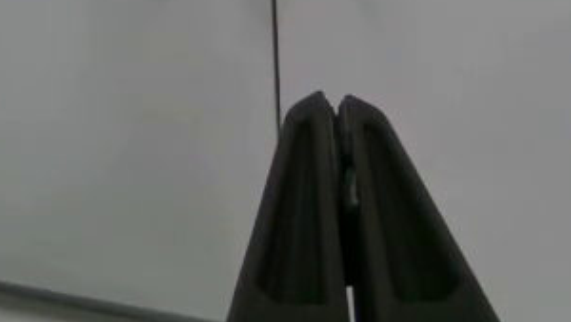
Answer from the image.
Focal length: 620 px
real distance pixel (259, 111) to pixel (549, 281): 30.1 centimetres
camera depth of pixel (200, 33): 46.1 centimetres
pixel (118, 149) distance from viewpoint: 56.6 centimetres
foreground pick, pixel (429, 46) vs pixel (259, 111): pixel (429, 46)
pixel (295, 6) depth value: 42.7 centimetres
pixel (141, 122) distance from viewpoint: 53.8 centimetres
